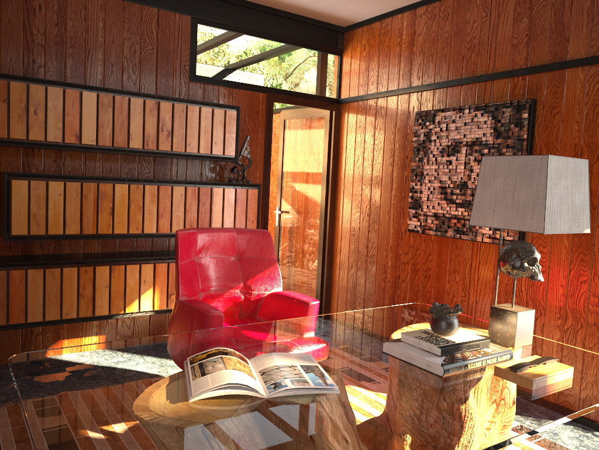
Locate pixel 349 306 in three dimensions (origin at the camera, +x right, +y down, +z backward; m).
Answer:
(0.43, 0.70, -4.45)

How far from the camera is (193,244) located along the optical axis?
8.97 ft

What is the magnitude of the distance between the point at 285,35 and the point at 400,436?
141 inches

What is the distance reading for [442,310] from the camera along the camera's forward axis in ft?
6.09

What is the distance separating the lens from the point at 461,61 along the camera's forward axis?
3.48 metres

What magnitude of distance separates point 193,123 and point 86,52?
0.81 meters

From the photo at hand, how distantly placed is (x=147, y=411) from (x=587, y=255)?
2461mm

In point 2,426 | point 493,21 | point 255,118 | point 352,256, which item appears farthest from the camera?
point 352,256

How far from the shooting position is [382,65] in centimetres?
410

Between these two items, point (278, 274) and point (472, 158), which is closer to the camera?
point (278, 274)

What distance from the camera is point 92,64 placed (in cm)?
338

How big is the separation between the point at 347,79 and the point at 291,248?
1.64m

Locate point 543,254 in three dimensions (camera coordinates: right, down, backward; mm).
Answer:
(1413, 168, -3002)

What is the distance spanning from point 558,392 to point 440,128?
7.53ft

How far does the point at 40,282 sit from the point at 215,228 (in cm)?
112

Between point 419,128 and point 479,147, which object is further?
point 419,128

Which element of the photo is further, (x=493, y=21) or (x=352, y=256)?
(x=352, y=256)

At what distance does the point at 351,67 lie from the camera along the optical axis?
4.41 m

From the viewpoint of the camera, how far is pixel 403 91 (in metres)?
3.89

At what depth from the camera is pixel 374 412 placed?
137cm

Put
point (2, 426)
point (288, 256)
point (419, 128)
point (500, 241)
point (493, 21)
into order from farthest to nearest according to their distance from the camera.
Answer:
1. point (288, 256)
2. point (419, 128)
3. point (493, 21)
4. point (2, 426)
5. point (500, 241)

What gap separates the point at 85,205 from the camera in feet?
10.3

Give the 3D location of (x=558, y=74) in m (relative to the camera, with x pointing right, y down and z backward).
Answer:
(1.46, -0.85, -2.92)
